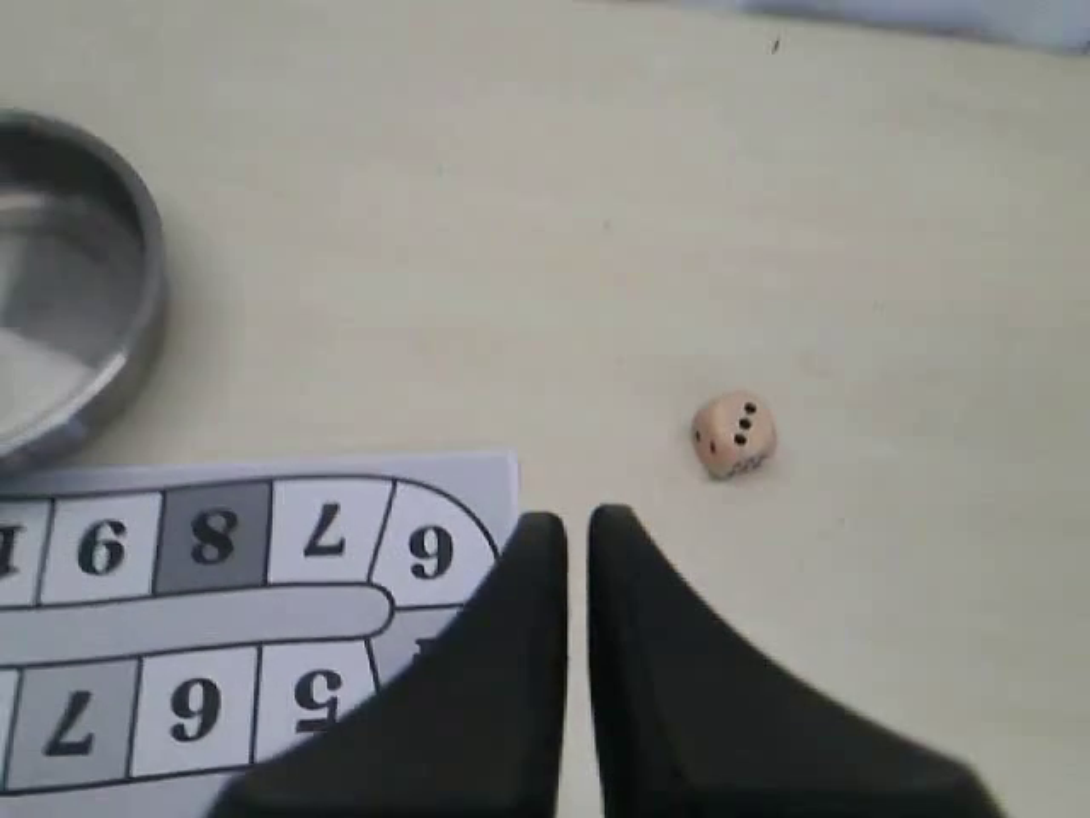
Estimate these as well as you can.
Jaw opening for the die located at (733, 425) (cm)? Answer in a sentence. The breadth of the die located at (733, 425) is about 3.6 cm.
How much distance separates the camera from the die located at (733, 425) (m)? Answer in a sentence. The die located at (733, 425) appears at a camera distance of 0.369 m.
